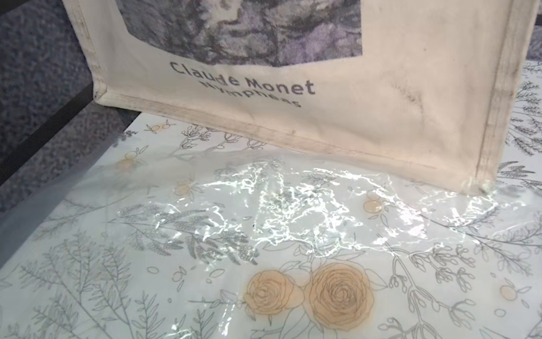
**So how far away from us is the tote bag at (408, 51) in this picture?**
Around 7.3 inches.

**how far away is the spot at pixel (121, 19) from the camera in this shot**
Estimated at 9.6 inches.

**How much is the distance from the spot at pixel (402, 145) to the tote bag at (408, 51)?**
Looks like 2.5 inches.

**Give the depth of the spot at pixel (7, 263) relative to the camera.**
About 9.0 inches.

**I'd like to know which is nearer the camera: the spot at pixel (190, 109) or the spot at pixel (236, 36).**
The spot at pixel (236, 36) sits closer.

**i need the depth for the spot at pixel (402, 145)**
Somewhere near 8.9 inches.

**Estimate the camera's range to the spot at pixel (264, 239).**
Looks like 8.4 inches.

